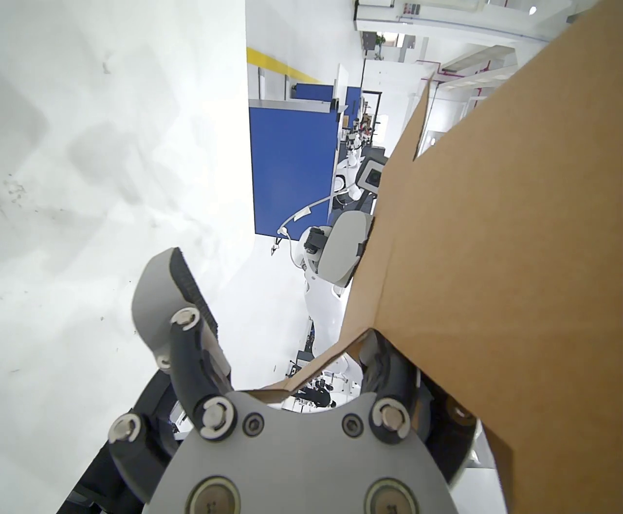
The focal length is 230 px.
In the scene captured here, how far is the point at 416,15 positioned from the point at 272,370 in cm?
777.1

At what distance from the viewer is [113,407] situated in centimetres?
26.2

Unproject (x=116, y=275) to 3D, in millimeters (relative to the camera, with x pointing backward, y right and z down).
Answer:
(-243, -202, 13)

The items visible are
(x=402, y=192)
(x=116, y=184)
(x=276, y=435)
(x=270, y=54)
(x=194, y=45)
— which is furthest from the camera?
(x=270, y=54)

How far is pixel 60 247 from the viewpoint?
0.185 m

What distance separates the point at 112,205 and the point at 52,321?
0.118m

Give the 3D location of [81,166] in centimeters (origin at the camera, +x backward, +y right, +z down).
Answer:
(-18.9, -19.2, -8.4)

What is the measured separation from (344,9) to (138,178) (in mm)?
6120

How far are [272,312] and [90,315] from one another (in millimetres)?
3660

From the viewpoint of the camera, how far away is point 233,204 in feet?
1.531

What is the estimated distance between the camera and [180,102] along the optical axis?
28.1cm

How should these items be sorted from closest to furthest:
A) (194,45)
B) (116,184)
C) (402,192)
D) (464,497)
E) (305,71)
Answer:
(402,192) < (116,184) < (194,45) < (464,497) < (305,71)

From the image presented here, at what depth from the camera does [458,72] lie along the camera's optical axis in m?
6.272

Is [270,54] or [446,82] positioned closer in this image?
[270,54]

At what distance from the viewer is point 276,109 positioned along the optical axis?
91.6 cm

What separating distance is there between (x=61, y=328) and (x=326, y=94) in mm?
3087

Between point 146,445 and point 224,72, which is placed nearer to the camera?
point 146,445

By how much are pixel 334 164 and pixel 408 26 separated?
249.17 inches

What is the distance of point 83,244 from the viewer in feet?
0.668

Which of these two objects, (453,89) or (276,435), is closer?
(276,435)

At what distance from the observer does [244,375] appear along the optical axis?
300.3 centimetres

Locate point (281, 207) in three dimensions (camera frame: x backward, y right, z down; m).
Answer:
(-1.168, -0.109, -0.279)

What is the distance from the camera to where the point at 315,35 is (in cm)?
294.6
